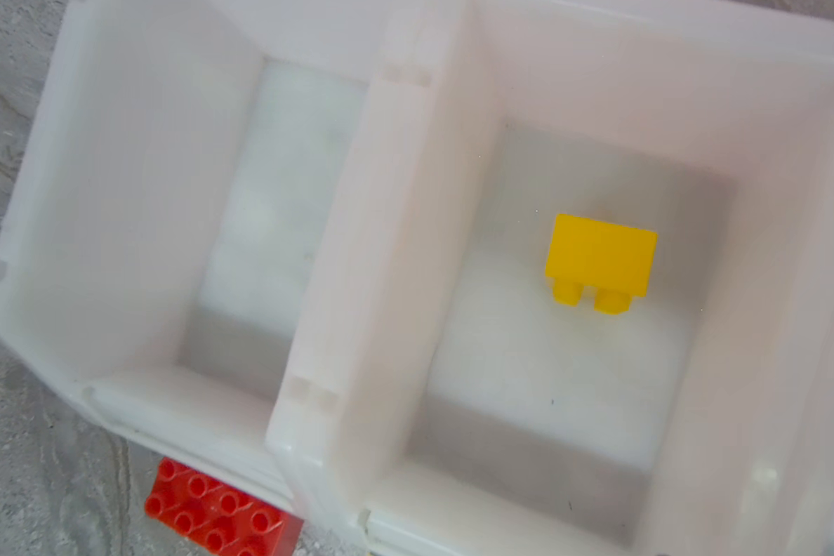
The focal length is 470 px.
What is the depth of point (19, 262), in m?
0.15
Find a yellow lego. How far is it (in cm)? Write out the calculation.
Pixel: (597, 253)
Edges: (548, 256), (649, 276)
Size in the image = √((649 − 548)² + (276 − 256)²) = 103 px
Real size ≈ 3.2 cm
Depth = focal length × real size ÷ size in the image = 470 × 3.2 ÷ 103 = 14.6 cm
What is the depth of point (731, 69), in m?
0.12
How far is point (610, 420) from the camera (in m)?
0.19
